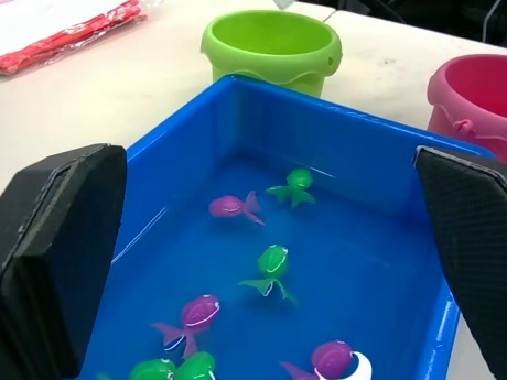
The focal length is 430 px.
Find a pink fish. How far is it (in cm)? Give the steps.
Pixel: (224, 207)
Endpoints: (213, 200), (260, 209)
Size in the image = √((260 − 213)² + (209 − 200)²) = 48 px
True size ≈ 3.5 cm
Distance = focal length × true size ÷ size in the image = 430 × 3.5 ÷ 48 = 31.4 cm
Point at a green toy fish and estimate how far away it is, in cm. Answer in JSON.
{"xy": [151, 378], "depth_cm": 20.5}
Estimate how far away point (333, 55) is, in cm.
33.1
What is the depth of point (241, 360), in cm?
21.9
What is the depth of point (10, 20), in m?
0.559
